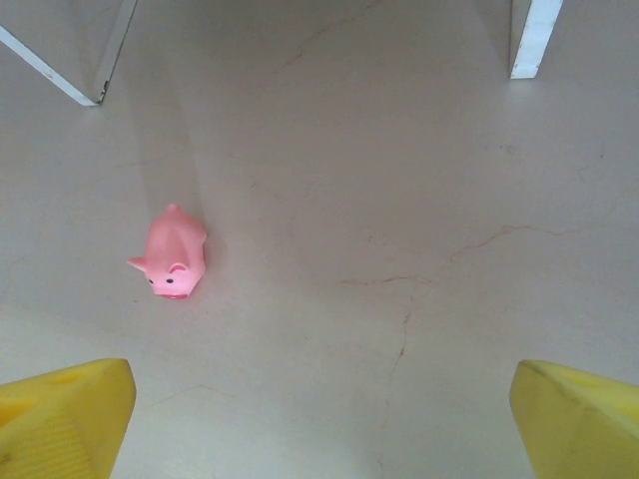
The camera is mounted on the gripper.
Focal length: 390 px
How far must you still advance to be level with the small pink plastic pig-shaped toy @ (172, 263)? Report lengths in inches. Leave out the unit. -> 4.0
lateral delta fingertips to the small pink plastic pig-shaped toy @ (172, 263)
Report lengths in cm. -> left: 7.6
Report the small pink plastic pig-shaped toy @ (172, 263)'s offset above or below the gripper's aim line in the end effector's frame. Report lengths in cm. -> down: 2.8
